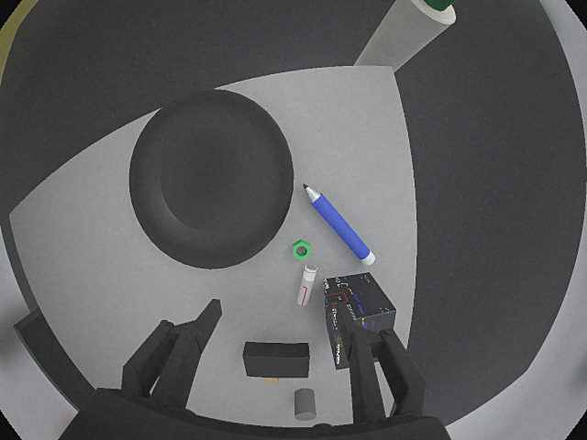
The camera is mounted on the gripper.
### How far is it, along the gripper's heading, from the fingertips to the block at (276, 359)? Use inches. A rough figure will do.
4

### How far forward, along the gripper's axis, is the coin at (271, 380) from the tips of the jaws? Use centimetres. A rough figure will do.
13

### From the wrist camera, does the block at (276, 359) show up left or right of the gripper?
left

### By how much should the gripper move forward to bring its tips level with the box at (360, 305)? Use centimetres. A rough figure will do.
6

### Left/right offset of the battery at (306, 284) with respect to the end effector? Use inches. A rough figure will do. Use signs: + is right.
1

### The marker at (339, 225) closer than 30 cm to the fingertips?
yes

